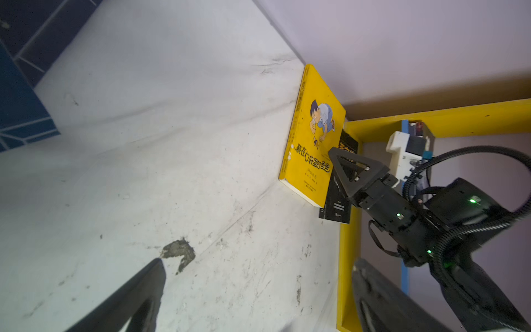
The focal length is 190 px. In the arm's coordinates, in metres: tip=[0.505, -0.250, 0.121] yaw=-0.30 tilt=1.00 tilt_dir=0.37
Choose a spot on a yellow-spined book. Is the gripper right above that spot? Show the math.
Yellow-spined book: pixel (318, 121)
Where the gripper would land: (169, 236)
Offset right in the picture: about 0.255 m
Offset up in the picture: about 0.144 m
Picture right, in the arm's axes = (cos(yaw), sin(yaw)) = (cos(-0.30), sin(-0.30)) = (0.955, -0.296)
Picture up, in the arm's axes = (-sin(yaw), cos(yaw)) = (0.296, 0.955)
Move = offset right * picture right + offset up * picture up = 0.255 * (0.955, -0.296) + 0.144 * (0.296, 0.955) = (0.286, 0.062) m
Target = tip + move = (0.505, -0.250) + (0.286, 0.062) = (0.791, -0.188) m
Length of the move = sqrt(0.286^2 + 0.062^2) = 0.293 m
Lined up (within 0.02 m)? 0.293 >= 0.02, so no
